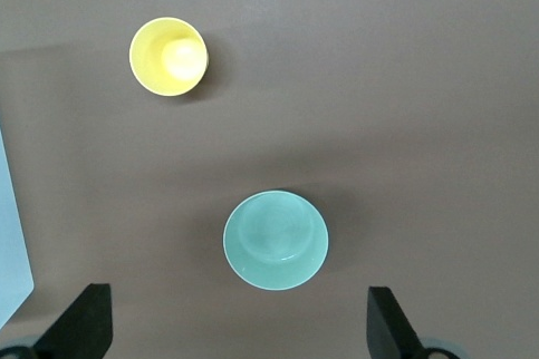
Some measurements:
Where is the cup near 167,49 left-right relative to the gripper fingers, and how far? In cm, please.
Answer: 10.4 cm to the left
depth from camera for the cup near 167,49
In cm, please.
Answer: approximately 48.5 cm
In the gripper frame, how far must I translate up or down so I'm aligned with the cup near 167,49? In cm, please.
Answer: 12.3 cm up
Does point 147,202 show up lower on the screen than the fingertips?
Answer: no
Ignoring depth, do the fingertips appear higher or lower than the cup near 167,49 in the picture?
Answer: lower
